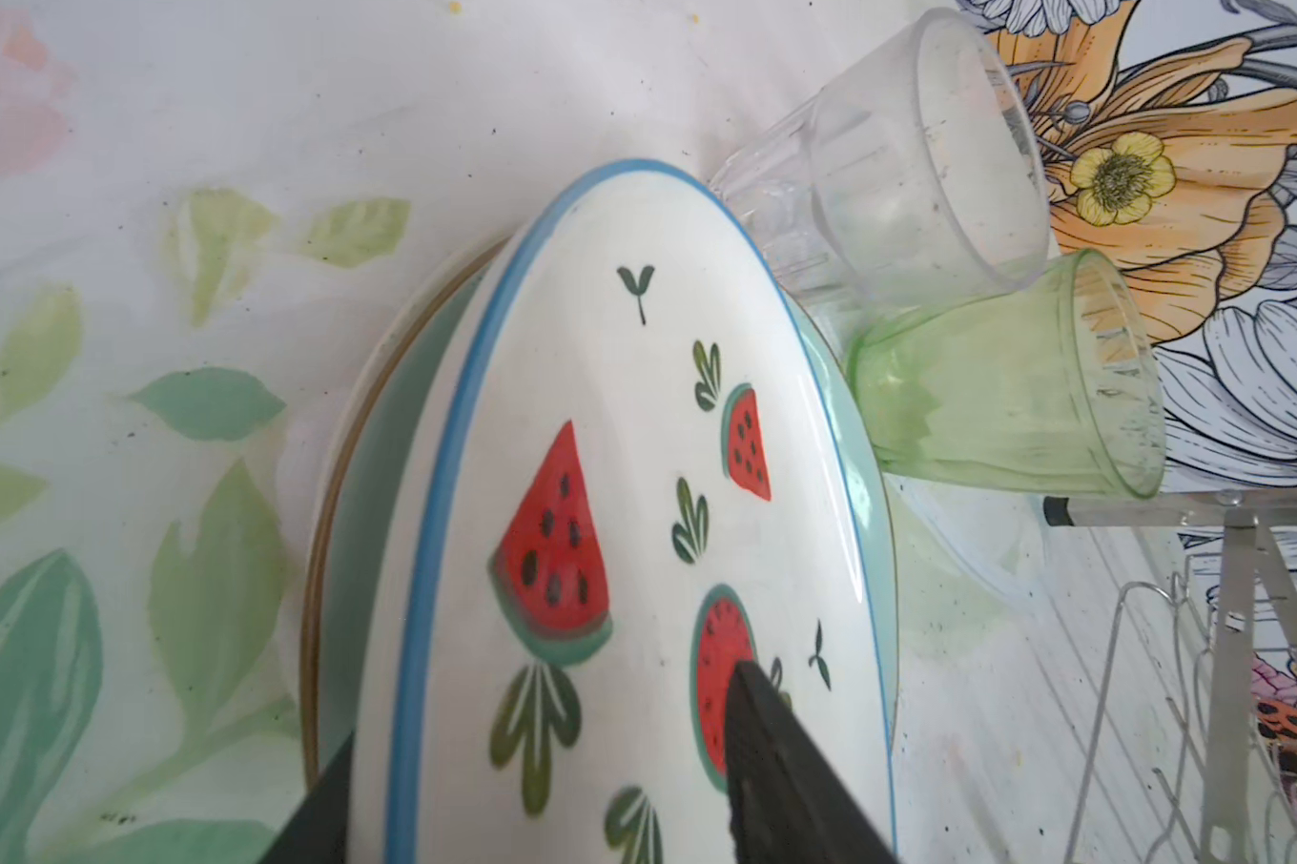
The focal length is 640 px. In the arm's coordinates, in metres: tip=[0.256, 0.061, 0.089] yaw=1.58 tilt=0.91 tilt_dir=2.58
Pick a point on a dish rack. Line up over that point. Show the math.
Dish rack: pixel (1228, 814)
Spot straight below the gripper: (546, 699)
Gap right in the picture ~ 0.285 m
Gap up in the picture ~ -0.072 m
Picture right, in the arm's axes = (cos(yaw), sin(yaw)) = (cos(1.58), sin(1.58)) = (-0.009, 1.000)
Picture up, in the arm's axes = (-sin(yaw), cos(yaw)) = (-1.000, -0.009)
Move = gap right * picture right + gap up * picture up = 0.285 * (-0.009, 1.000) + (-0.072) * (-1.000, -0.009) = (0.069, 0.286) m
Goal = tip + move = (0.256, 0.061) + (0.069, 0.286) = (0.325, 0.347) m
Distance to move = sqrt(0.069**2 + 0.286**2) = 0.294 m
Lined up to begin with (within 0.02 m)? 0.294 >= 0.02, so no
